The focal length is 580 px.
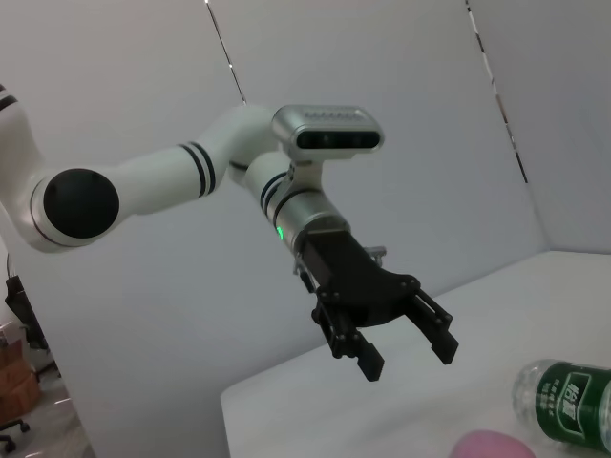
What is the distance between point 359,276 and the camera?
493 mm

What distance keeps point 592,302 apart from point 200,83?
629 millimetres

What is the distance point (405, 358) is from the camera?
746 millimetres

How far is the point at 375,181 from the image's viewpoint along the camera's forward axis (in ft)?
3.125

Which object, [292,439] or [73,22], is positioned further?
[73,22]

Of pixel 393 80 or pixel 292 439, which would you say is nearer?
pixel 292 439

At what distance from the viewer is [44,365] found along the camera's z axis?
501.3 centimetres

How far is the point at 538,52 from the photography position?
846mm

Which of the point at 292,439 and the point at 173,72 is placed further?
the point at 173,72

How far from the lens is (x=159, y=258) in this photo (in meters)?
0.894

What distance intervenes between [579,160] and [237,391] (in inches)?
23.95

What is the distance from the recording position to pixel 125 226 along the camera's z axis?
0.881 m

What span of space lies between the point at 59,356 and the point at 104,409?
0.347 ft

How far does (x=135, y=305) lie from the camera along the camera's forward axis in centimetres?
89.0

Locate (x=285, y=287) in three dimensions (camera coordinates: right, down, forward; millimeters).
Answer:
(-42, 93, 935)

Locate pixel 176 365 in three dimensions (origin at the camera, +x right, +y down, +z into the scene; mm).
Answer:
(-212, 212, 905)

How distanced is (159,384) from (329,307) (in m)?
0.524

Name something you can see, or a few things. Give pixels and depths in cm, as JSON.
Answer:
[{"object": "bottle", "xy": [568, 405], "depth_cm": 40.6}]
